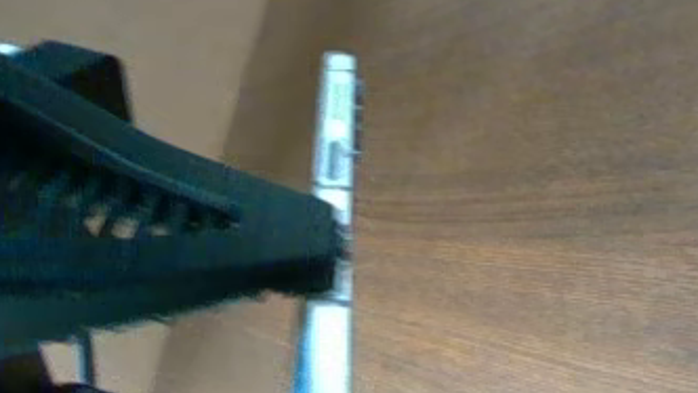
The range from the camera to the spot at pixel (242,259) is four inches.
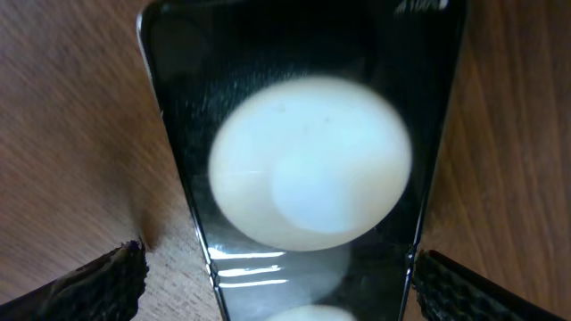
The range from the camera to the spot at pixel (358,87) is three inches.
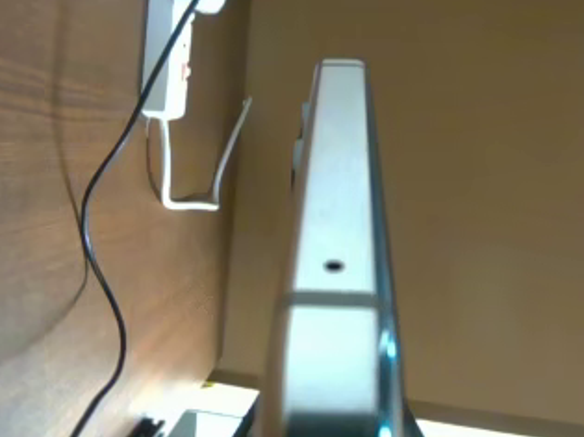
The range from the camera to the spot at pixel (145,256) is twenty-four inches.
